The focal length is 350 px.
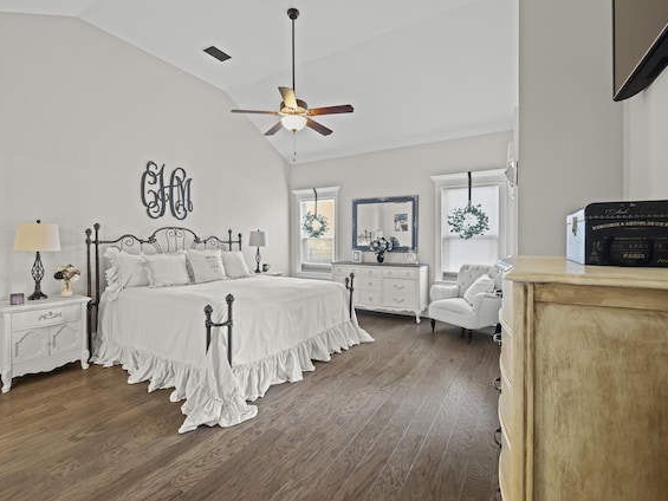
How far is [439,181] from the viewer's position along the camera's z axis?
5495 mm

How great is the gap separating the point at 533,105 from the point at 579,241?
1336mm

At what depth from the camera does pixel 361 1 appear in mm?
3463

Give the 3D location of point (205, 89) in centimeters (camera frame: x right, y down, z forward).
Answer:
(-199, -248, 528)

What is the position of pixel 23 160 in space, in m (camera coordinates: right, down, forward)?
(-3.18, -0.92, 3.45)

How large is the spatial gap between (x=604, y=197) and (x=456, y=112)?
331cm

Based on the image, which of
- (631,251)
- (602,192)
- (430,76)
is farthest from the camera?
(430,76)

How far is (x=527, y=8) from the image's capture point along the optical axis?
2.26 meters

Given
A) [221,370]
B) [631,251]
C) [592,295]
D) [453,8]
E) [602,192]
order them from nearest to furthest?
[592,295] → [631,251] → [602,192] → [221,370] → [453,8]

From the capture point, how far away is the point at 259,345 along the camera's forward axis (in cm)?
303

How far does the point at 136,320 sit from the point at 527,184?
141 inches

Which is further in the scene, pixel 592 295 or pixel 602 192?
pixel 602 192

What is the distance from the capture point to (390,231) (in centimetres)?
600

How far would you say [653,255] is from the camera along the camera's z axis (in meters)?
1.08

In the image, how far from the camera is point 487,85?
443 centimetres

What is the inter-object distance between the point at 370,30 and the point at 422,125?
5.94ft

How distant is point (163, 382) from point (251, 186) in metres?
3.90

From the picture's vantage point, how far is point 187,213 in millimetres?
5042

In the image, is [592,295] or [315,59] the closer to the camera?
[592,295]

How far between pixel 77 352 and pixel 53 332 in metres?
0.32

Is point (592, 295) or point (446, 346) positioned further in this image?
point (446, 346)

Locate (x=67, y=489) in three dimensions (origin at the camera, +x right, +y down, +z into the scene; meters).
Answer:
(-1.41, 1.26, 1.79)

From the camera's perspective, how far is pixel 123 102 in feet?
14.1
